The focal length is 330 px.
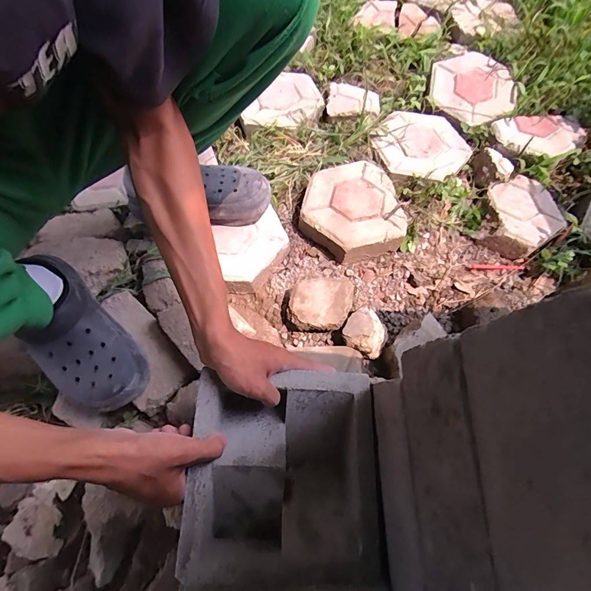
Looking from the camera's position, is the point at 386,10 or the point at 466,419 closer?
the point at 466,419

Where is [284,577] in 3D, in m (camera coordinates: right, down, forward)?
(-0.010, 0.267, 0.314)

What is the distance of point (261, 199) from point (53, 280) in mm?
336

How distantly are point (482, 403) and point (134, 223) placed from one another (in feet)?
2.276

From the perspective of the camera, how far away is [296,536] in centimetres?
34.3

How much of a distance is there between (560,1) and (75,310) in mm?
1226

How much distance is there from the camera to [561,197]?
0.692 metres

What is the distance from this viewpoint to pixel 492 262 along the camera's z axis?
639mm

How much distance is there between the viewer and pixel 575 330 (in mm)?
117

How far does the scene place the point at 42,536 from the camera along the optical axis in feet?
1.565

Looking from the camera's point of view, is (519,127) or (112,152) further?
(519,127)

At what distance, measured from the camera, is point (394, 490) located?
310 millimetres

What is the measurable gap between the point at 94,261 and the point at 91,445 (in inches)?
15.26

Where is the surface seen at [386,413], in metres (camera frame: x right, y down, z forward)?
(0.091, 0.118, 0.331)

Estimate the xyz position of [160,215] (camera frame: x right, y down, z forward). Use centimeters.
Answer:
(-14.2, -8.5, 35.0)

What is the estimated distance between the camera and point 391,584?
31.2 centimetres

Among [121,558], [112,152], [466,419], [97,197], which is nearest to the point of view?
[466,419]

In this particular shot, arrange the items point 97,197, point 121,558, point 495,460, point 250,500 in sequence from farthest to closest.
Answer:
point 97,197 > point 121,558 > point 250,500 > point 495,460

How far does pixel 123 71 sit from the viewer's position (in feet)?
0.820

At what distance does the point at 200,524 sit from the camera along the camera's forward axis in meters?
0.324

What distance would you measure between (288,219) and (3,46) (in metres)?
0.517

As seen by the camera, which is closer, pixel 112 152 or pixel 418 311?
pixel 112 152

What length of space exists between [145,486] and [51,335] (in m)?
0.277
